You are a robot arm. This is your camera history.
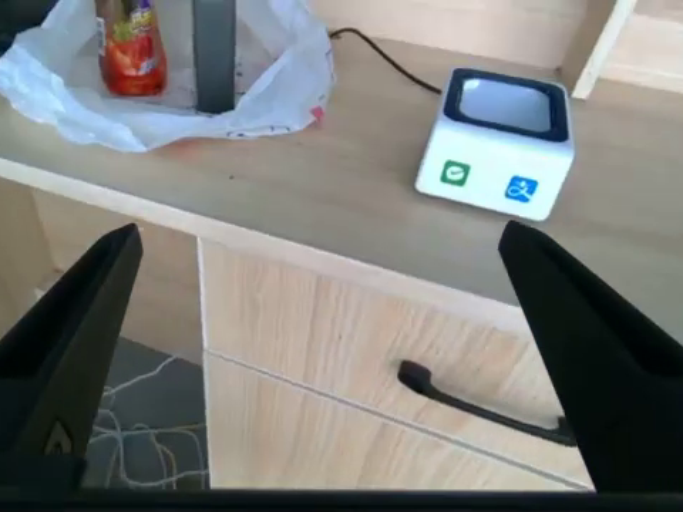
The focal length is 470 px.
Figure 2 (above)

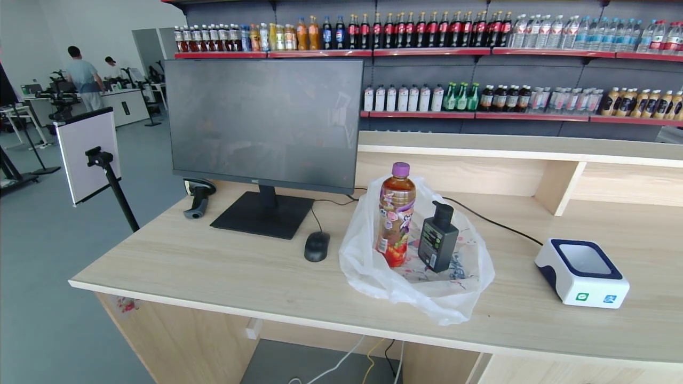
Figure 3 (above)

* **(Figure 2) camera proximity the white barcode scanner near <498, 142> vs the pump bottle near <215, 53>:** The white barcode scanner
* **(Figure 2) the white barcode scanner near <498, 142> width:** 91 mm
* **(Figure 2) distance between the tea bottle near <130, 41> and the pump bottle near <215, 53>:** 83 mm
